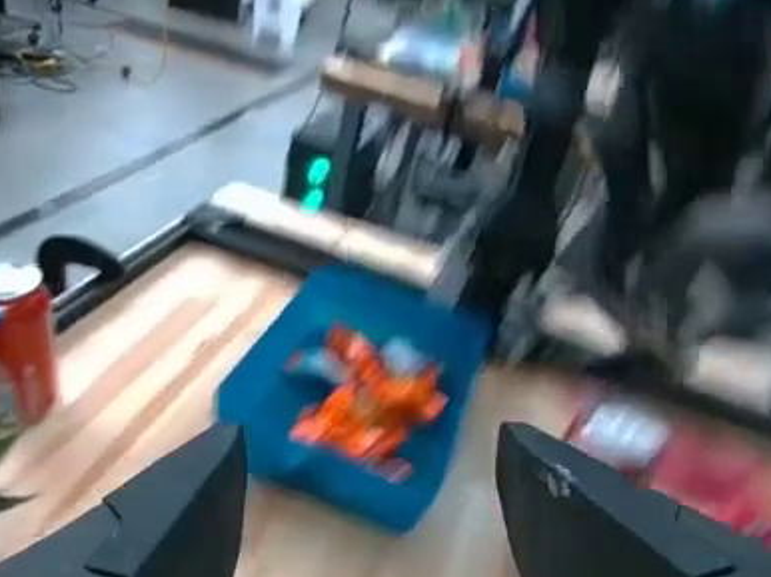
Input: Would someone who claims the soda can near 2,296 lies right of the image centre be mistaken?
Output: yes
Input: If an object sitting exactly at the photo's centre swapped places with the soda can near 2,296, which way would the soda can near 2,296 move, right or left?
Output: right
